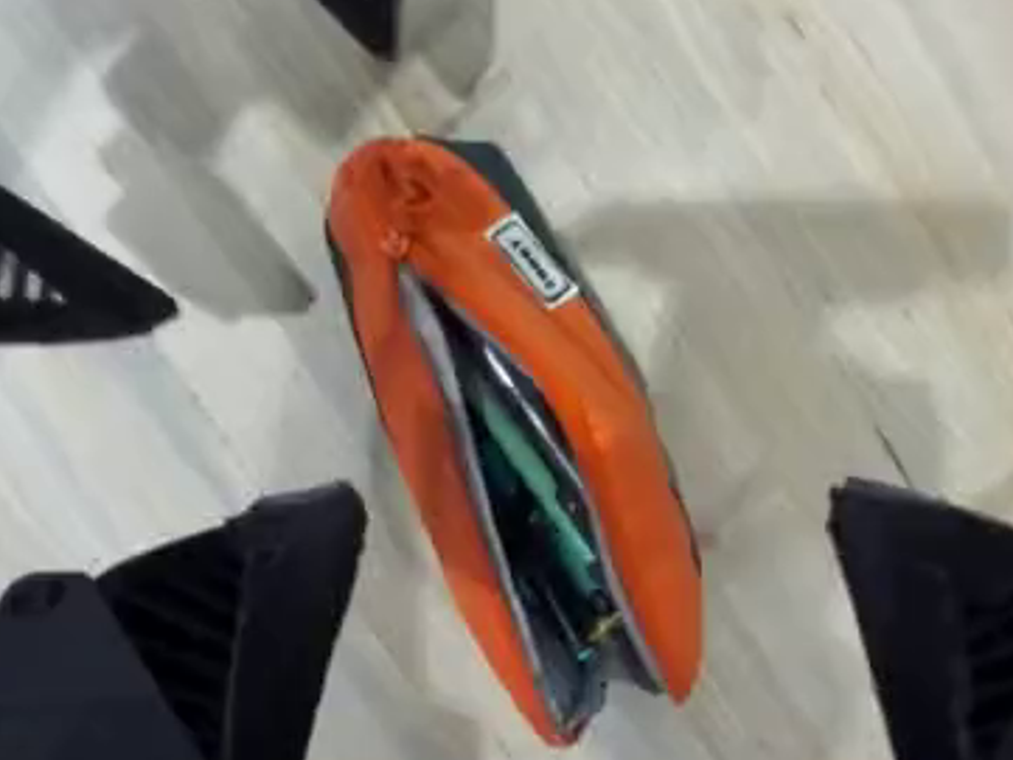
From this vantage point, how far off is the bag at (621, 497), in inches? Estimated at 13.4 inches.
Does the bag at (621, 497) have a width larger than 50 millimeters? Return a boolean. True
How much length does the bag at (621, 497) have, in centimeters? around 22.3 centimeters
